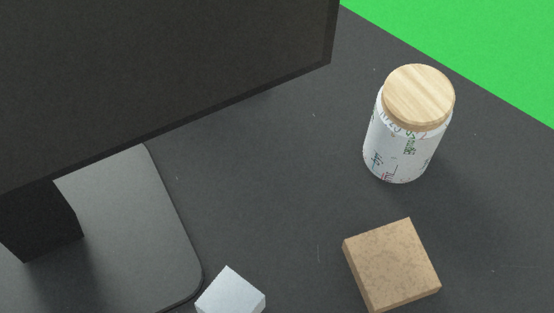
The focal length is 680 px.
**Does point (454, 141) appear closer to the camera than the jar at (408, 122) in this picture?**
no

**i need the depth for the box at (390, 266)**
22.5 inches

**Could you estimate how far the cube at (231, 304) is from the camera?**
21.2 inches

**Tell me the distance from the viewpoint to point (400, 137).**
21.5 inches

**Camera distance of point (9, 311)?**
22.2 inches

**Can you estimate how far point (400, 137) is from the jar at (408, 122)?**
0.8 inches

**Is it more than 30 inches from the camera to point (379, 310)?**
no

